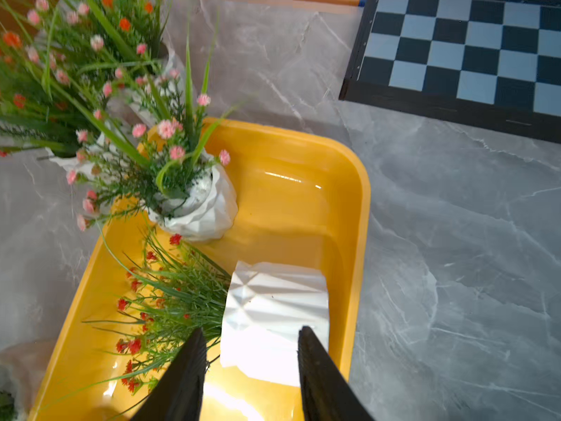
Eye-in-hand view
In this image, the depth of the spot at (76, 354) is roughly 210 mm.
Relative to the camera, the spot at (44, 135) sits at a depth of 201 mm.
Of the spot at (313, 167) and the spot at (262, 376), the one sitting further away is the spot at (313, 167).
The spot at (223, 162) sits 212 mm from the camera.
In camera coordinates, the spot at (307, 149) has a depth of 250 mm.
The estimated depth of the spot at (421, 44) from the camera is 308 mm.
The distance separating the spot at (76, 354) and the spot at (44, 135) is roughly 202 mm.
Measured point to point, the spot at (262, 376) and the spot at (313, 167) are 194 mm apart.
